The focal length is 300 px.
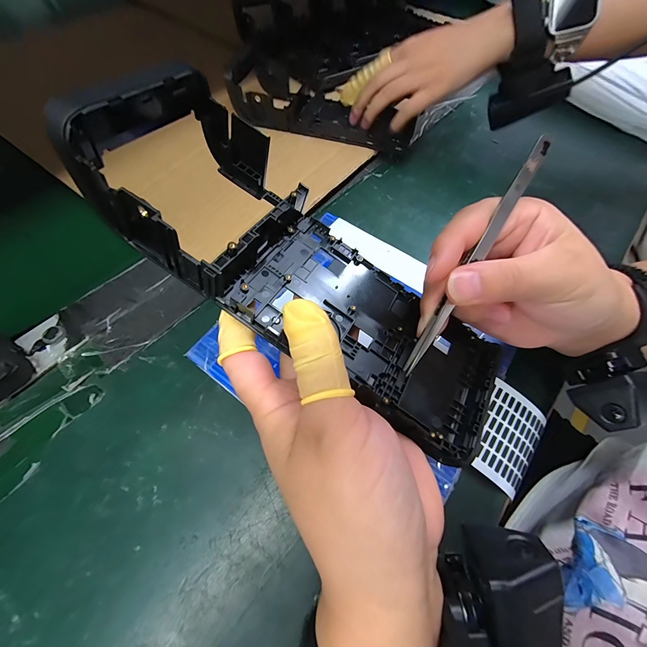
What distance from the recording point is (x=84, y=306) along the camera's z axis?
24.8 cm

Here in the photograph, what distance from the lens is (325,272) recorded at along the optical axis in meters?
0.164

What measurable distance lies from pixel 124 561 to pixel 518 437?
10.34 inches

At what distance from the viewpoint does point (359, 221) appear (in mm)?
302

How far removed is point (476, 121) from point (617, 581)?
18.66 inches

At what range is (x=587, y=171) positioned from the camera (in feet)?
1.232

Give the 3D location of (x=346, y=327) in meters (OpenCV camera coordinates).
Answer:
(0.011, 0.002, 0.152)

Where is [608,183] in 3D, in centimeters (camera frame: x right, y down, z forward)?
(34.9, -17.2, 36.6)

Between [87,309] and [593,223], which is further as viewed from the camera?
[593,223]

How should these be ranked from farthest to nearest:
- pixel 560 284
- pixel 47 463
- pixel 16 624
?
1. pixel 47 463
2. pixel 16 624
3. pixel 560 284

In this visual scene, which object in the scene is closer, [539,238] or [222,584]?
[539,238]

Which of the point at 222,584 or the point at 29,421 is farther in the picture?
the point at 29,421

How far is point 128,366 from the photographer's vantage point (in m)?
0.228

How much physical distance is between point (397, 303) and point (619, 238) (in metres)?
0.318

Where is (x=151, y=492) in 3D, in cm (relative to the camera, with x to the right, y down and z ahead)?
(-11.0, 10.9, 19.2)

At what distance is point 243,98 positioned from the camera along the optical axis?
33.4 cm

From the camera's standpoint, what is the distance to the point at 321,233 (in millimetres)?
175

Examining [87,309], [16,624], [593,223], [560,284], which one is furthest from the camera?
[593,223]

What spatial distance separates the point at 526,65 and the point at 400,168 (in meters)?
0.136

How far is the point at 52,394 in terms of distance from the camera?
216 mm

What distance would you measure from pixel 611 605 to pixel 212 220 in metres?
0.365

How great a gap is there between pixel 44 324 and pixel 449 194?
40.2 centimetres

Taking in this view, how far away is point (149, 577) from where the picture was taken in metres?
0.173
